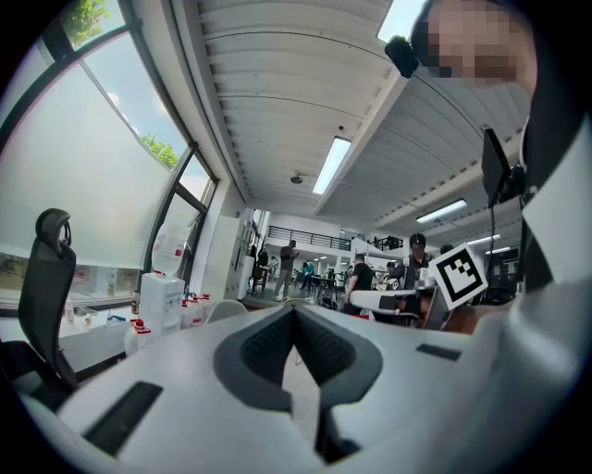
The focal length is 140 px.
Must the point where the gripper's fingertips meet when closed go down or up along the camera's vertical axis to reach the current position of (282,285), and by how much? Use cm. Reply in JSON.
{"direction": "down", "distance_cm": 126.4}

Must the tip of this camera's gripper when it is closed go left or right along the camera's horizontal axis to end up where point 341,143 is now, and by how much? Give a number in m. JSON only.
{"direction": "right", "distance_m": 0.495}

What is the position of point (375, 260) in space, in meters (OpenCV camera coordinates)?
(2.241, 0.637, 3.559)

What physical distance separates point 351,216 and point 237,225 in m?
3.01

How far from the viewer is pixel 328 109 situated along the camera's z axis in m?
1.21

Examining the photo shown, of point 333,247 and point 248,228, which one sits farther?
point 333,247

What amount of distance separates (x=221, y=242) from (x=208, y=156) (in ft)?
4.56

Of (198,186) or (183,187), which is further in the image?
(198,186)

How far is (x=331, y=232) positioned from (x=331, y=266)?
136.6 centimetres

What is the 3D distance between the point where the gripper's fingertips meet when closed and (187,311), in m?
1.93

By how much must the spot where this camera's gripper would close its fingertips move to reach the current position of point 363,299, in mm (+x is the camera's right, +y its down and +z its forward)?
(90, 35, 69)

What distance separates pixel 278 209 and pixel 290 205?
33.9cm

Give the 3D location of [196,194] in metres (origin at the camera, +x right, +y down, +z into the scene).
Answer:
(-1.647, -0.723, 2.015)

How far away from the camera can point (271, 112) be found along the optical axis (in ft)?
4.38

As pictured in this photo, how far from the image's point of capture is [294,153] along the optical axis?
1.97 metres

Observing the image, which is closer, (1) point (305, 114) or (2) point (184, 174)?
(1) point (305, 114)

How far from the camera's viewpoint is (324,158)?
1.98 meters

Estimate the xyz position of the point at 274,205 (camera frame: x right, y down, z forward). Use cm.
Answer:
(-53.8, -84.0, 360.8)

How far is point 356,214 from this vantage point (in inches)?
142.60

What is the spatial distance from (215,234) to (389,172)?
121.69 inches

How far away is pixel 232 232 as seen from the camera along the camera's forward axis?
7.277ft

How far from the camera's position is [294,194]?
10.496ft

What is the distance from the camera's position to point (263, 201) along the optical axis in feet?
11.91

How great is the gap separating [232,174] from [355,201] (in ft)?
8.77

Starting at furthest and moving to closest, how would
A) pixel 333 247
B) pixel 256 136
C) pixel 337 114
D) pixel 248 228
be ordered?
pixel 333 247
pixel 248 228
pixel 256 136
pixel 337 114

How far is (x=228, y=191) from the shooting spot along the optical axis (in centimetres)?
243.4

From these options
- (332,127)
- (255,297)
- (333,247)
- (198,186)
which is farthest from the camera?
(333,247)
